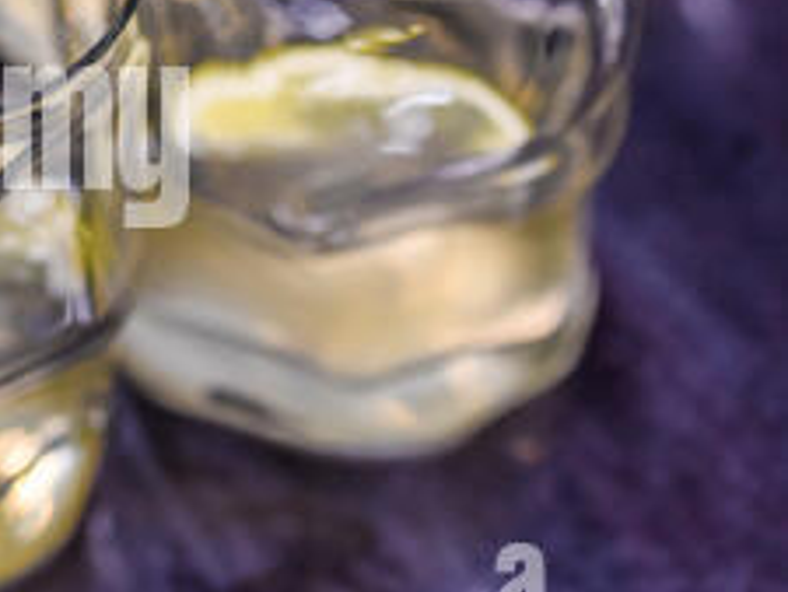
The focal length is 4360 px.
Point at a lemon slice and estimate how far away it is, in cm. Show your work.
Location: (344, 106)
Endpoints: (183, 99), (530, 124)
Size in the image = sqrt((530 - 183)^2 + (124 - 99)^2) = 348 px
Physical size: about 5.0 cm
Depth = focal length * physical size / size in the image = 4360 * 5.0 / 348 = 62.6 cm
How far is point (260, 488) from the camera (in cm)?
62.2
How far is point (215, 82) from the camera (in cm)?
61.9
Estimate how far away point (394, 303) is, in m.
0.62
